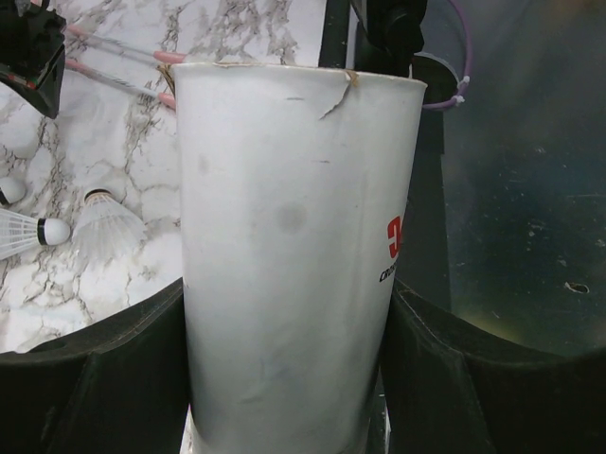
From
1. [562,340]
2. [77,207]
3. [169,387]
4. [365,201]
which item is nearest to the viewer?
[365,201]

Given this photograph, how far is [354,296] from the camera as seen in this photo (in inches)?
3.42

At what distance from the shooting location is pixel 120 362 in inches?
2.98

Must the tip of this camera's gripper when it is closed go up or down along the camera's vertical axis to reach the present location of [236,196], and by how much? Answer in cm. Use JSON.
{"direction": "up", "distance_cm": 2.6}

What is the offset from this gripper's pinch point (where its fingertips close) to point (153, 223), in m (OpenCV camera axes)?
(-0.152, -0.027, 0.236)

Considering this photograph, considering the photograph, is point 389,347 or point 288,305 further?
point 389,347

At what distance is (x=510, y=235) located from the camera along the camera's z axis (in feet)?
1.311

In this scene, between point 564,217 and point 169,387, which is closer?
point 169,387

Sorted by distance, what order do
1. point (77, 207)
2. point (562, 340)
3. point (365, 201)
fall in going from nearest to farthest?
1. point (365, 201)
2. point (562, 340)
3. point (77, 207)

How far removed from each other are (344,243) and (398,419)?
0.192ft

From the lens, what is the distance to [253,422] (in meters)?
0.093

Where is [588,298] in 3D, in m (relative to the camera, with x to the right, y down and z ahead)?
(0.290, 0.068, 0.375)

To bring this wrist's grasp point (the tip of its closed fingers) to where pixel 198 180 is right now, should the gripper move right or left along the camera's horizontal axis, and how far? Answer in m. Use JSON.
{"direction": "left", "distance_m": 0.017}

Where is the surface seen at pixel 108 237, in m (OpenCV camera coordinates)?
(-0.199, 0.006, 0.372)

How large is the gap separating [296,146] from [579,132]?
53.6 centimetres

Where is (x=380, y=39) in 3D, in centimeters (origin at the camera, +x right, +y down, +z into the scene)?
(7.7, -19.9, 38.1)

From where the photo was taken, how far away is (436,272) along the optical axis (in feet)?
1.239

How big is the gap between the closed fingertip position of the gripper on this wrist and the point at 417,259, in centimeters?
26.3

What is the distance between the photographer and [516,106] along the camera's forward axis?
1.560 feet

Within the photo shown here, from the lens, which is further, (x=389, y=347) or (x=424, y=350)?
(x=389, y=347)

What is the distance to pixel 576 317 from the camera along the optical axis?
0.367 meters

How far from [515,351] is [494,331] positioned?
0.328 metres

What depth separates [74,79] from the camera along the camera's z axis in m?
0.456

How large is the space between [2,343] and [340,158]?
39.7cm

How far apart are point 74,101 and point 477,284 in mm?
505

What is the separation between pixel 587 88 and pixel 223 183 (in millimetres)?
607

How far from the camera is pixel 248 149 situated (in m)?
0.072
